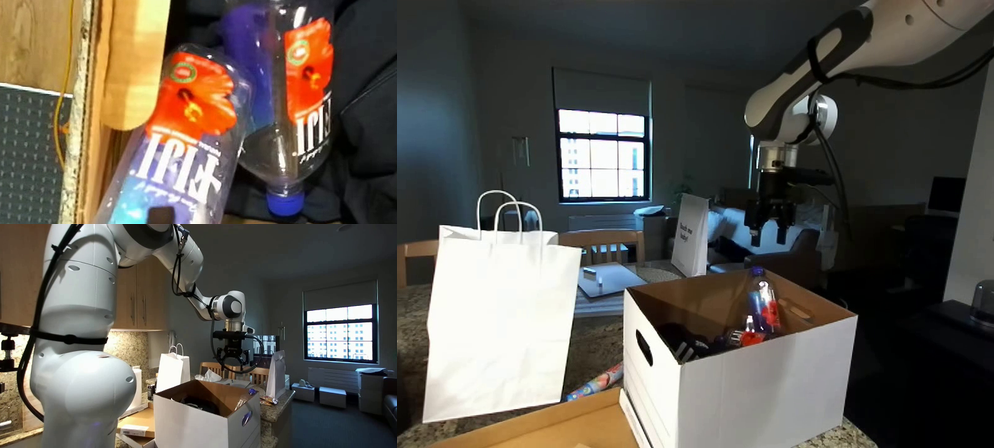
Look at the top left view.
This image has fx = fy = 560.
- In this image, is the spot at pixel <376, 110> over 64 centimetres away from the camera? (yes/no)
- No
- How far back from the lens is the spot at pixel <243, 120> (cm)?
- About 34.8 centimetres
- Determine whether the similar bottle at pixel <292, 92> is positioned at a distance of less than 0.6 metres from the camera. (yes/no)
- Yes
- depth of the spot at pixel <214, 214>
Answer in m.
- About 0.309 metres
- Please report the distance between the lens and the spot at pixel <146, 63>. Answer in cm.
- About 30.0 centimetres
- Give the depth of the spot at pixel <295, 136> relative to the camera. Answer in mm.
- About 384 millimetres
